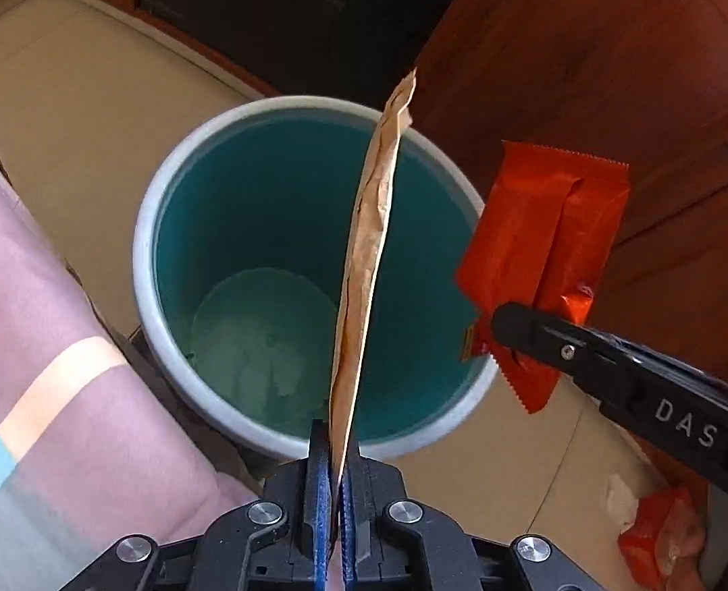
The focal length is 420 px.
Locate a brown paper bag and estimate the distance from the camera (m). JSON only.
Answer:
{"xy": [370, 247], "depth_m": 0.099}

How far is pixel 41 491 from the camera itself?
9.7cm

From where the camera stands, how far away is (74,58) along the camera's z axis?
0.629m

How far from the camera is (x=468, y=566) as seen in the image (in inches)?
2.32

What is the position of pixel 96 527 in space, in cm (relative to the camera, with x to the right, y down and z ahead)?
(-8.9, 7.7, 10.2)

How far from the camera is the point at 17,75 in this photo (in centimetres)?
56.5

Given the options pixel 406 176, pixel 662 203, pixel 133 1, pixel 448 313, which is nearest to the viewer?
pixel 406 176

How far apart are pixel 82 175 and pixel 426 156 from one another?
61.6 cm

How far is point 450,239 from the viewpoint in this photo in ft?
1.052

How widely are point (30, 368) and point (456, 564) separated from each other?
0.144m

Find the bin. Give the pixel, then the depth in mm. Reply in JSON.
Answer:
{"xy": [177, 187], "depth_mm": 241}

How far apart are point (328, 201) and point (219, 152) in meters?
0.104

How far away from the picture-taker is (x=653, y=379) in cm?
11.7

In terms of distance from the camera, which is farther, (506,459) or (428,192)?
(506,459)

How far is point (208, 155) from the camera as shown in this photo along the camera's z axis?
0.258 m

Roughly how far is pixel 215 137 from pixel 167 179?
0.158ft

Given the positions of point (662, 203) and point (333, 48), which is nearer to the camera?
point (662, 203)

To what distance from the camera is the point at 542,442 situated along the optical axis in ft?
2.438

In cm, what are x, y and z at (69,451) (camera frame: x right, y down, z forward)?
(-9.9, 5.1, 10.6)
